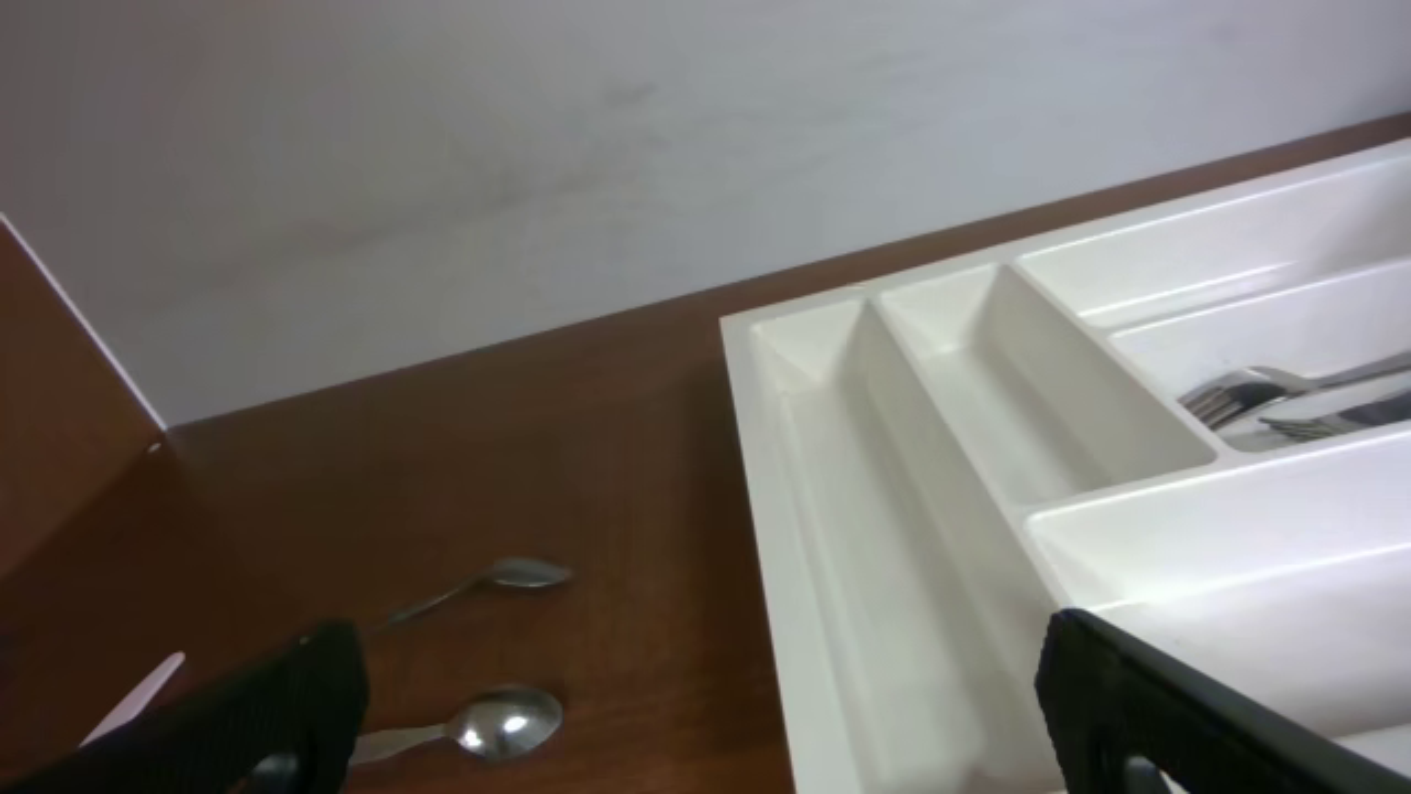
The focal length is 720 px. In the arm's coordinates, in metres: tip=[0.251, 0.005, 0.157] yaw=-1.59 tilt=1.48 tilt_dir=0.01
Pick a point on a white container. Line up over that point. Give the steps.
White container: at (1207, 526)
Where the gripper would land: below the image
Gap right in the image ~ 0.152 m
Gap up in the image ~ 0.133 m
Image right, in the arm's axes = (cos(yaw), sin(yaw)) = (cos(-1.59), sin(-1.59)) = (-0.019, -1.000)
Image up, in the arm's axes = (-sin(yaw), cos(yaw)) = (1.000, -0.019)
Move = gap right * image right + gap up * image up = 0.152 * (-0.019, -1.000) + 0.133 * (1.000, -0.019) = (0.130, -0.155) m
Goal = tip + move = (0.251, 0.005) + (0.130, -0.155) = (0.381, -0.150) m
Distance to move = sqrt(0.130**2 + (-0.155)**2) = 0.202 m
Lined up already (within 0.02 m)? 0.202 >= 0.02, so no
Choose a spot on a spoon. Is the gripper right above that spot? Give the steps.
Spoon: at (508, 724)
Where the gripper would land: below the image
Gap right in the image ~ -0.120 m
Gap up in the image ~ 0.109 m
Image right, in the arm's axes = (cos(yaw), sin(yaw)) = (cos(-1.59), sin(-1.59)) = (-0.019, -1.000)
Image up, in the arm's axes = (-sin(yaw), cos(yaw)) = (1.000, -0.019)
Move = gap right * image right + gap up * image up = -0.120 * (-0.019, -1.000) + 0.109 * (1.000, -0.019) = (0.111, 0.118) m
Goal = tip + move = (0.251, 0.005) + (0.111, 0.118) = (0.362, 0.123) m
Distance to move = sqrt(0.111**2 + 0.118**2) = 0.162 m
Lined up (within 0.02 m)? 0.162 >= 0.02, so no
